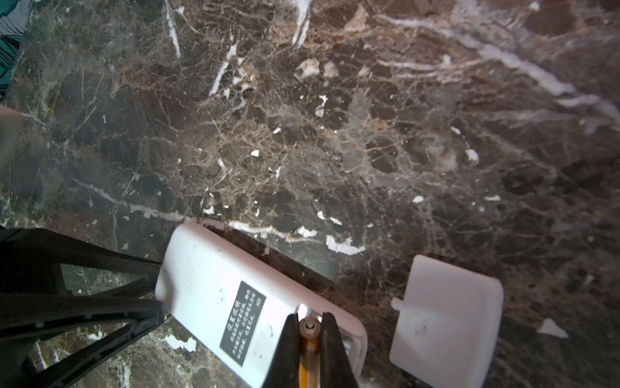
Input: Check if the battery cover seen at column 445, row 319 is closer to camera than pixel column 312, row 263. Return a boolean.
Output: True
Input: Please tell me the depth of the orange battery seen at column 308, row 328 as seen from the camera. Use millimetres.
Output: 85 mm.
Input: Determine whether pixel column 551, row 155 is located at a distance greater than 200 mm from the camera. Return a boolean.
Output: False
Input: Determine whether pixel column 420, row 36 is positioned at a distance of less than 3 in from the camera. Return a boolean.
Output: False
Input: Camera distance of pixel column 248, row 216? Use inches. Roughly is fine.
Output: 6 in.
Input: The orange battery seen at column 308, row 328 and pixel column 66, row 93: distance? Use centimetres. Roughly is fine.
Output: 37 cm.
